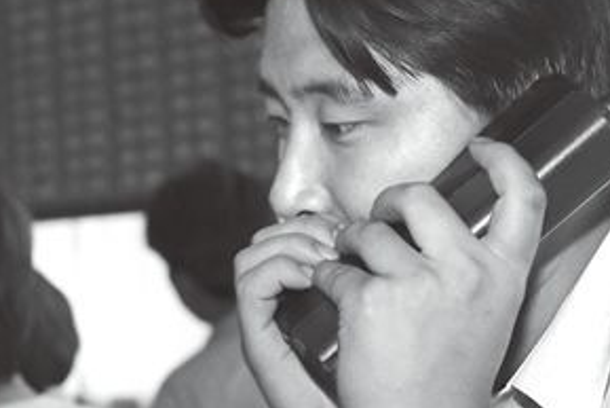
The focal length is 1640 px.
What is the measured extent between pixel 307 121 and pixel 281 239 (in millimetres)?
43

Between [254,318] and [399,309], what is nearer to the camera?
[399,309]

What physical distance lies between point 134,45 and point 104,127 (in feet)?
0.23

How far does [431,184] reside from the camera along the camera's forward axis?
0.41m

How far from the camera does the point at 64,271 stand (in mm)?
1186

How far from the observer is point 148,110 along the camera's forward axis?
1321 millimetres

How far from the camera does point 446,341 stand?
381 millimetres

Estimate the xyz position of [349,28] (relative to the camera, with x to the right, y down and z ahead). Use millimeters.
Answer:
(13, -50, 470)

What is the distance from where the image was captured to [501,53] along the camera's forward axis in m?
0.47

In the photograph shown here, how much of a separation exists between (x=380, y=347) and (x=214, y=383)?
2.68 ft

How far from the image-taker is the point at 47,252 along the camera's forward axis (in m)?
1.26

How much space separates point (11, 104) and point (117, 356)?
0.91 feet

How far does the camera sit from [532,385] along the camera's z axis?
1.54 ft

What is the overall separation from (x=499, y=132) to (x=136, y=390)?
798mm

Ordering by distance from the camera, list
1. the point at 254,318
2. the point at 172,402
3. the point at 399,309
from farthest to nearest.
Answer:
the point at 172,402
the point at 254,318
the point at 399,309

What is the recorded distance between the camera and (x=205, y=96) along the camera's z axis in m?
1.31

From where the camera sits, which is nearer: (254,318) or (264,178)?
(254,318)

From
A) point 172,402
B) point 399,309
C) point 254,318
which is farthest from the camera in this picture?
point 172,402

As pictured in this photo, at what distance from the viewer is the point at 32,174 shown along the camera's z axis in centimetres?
133

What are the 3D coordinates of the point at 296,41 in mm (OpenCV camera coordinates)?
(-3, -48, 484)

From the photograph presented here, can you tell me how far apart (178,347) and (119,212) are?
0.13 m

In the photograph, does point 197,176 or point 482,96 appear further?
point 197,176

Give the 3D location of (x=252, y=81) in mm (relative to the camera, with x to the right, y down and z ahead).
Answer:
(-42, -98, 1311)
